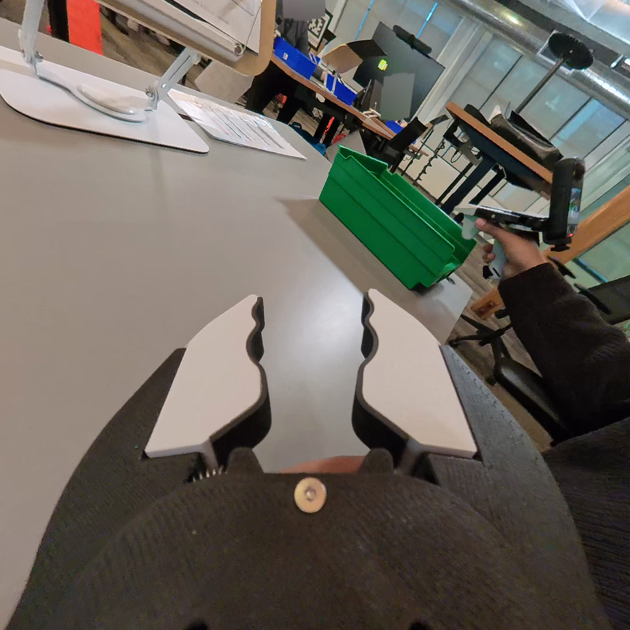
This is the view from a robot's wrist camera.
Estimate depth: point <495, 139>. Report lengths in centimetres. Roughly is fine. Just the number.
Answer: 141
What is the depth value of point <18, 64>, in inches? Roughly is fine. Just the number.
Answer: 12
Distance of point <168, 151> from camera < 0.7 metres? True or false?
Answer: True
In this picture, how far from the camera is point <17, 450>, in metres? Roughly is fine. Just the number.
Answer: 0.12
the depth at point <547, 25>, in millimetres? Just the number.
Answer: 3873
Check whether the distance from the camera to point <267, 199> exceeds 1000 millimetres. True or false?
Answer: False
